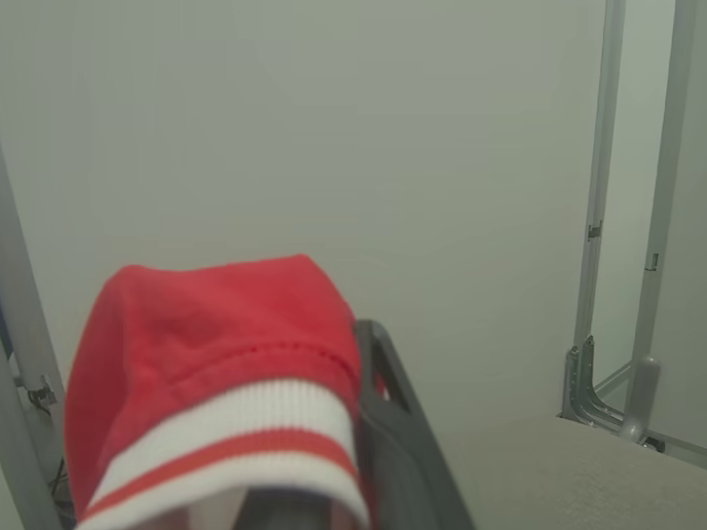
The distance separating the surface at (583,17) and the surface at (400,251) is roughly 536 millimeters.
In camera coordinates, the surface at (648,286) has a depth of 966 millimeters.
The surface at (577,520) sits 439 millimeters from the camera.
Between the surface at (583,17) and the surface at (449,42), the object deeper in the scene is the surface at (583,17).
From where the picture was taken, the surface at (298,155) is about 623 millimeters away.
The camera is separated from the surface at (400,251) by 752 millimeters.
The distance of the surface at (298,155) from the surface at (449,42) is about 284 millimeters.
